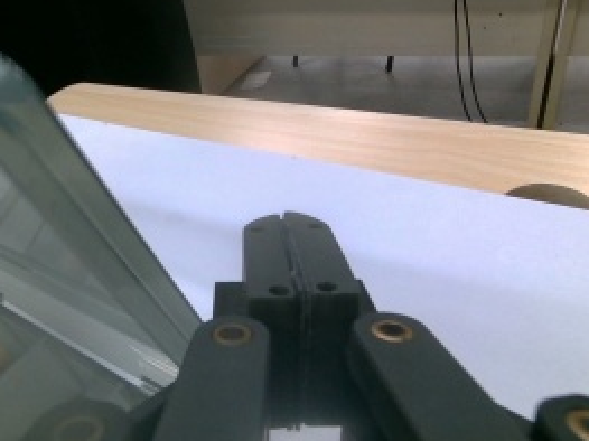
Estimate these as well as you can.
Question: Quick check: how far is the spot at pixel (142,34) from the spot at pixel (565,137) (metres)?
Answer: around 1.039 m

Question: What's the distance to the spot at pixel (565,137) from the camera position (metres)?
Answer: around 0.346 m

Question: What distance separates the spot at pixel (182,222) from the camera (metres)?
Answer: around 0.302 m

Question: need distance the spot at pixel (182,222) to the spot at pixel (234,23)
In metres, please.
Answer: around 1.429 m

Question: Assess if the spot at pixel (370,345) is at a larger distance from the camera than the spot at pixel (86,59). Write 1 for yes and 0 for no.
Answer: 0

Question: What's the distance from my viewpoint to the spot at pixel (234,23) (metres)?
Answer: around 1.573 m

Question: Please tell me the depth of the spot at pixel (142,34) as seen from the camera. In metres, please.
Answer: around 1.138 m

